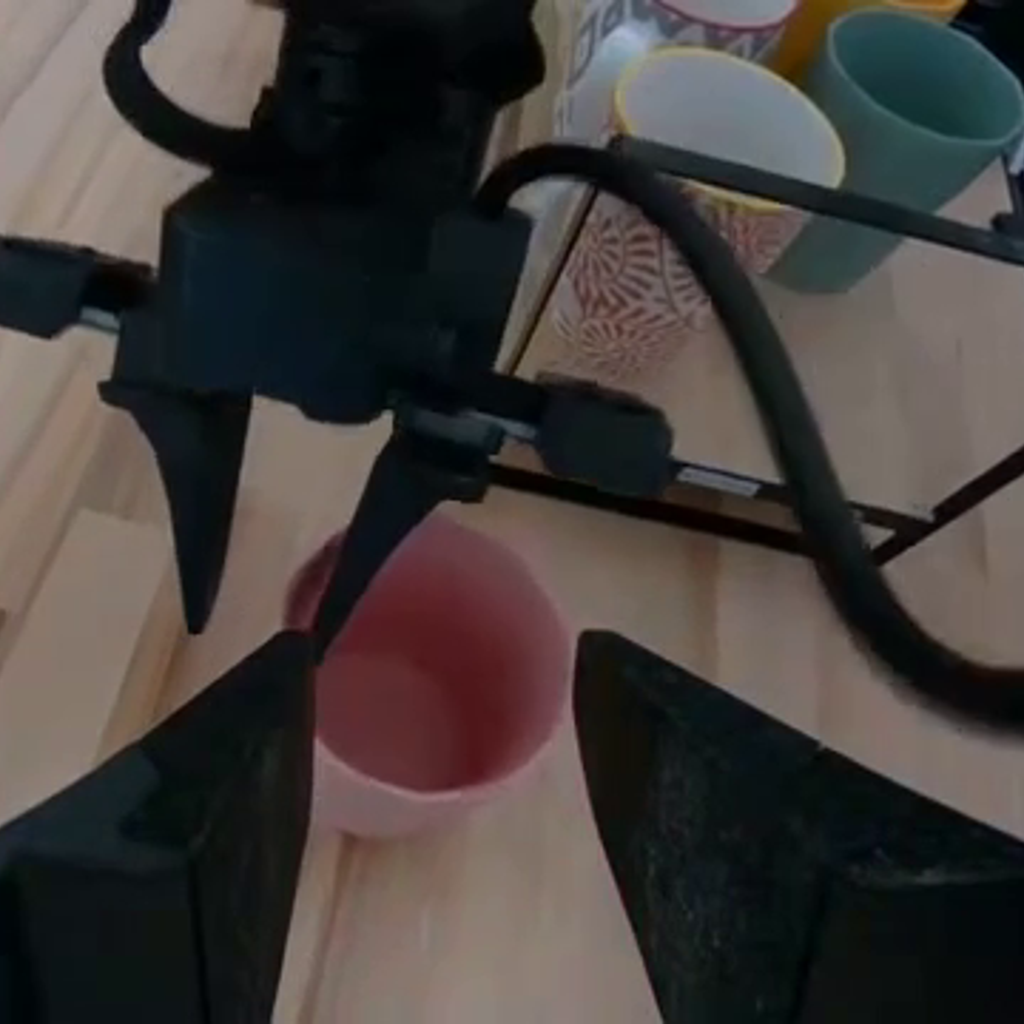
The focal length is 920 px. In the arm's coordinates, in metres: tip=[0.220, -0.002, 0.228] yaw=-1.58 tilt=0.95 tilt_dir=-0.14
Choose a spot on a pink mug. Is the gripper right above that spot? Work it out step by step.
Pink mug: at (439, 709)
Going straight down, the gripper lands at: (280, 968)
Offset right in the image ≈ 0.050 m
Offset up in the image ≈ 0.082 m
Image right, in the arm's axes = (cos(yaw), sin(yaw)) = (cos(-1.58), sin(-1.58)) = (-0.009, -1.000)
Image up, in the arm's axes = (-sin(yaw), cos(yaw)) = (1.000, -0.009)
Move = offset right × image right + offset up × image up = 0.050 × (-0.009, -1.000) + 0.082 × (1.000, -0.009) = (0.082, -0.051) m
New position = tip + move = (0.220, -0.002) + (0.082, -0.051) = (0.302, -0.053) m
Length of the move = √(0.082² + (-0.051)²) = 0.097 m
Lined up (within 0.02 m)? 0.097 ≥ 0.02, so no
